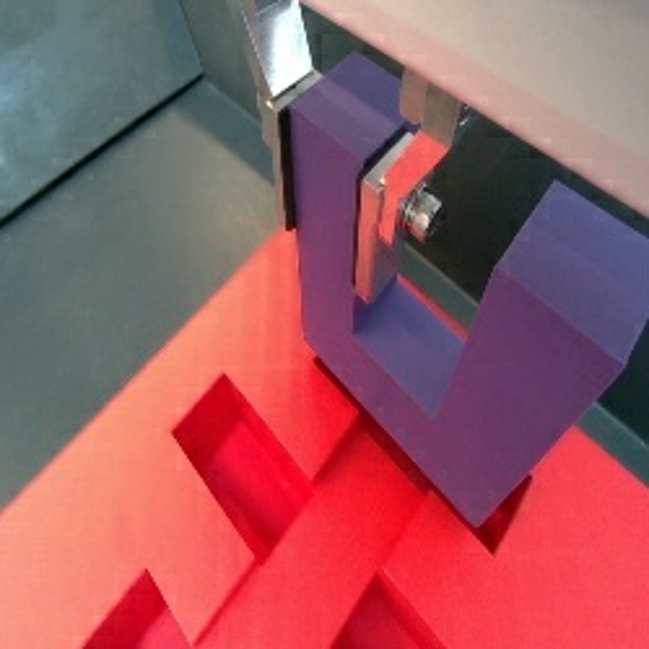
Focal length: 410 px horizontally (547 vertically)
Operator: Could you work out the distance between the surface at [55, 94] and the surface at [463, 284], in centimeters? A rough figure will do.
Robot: It comes to 36 cm.
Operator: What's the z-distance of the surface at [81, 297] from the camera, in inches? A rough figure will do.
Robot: Estimated at 12 in.
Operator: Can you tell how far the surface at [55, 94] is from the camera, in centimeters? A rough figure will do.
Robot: The depth is 34 cm.
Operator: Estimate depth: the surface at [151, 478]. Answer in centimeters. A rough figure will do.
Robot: The surface at [151, 478] sits about 18 cm away.
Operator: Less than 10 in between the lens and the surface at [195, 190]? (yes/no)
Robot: no
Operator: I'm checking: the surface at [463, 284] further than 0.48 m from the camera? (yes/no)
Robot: no
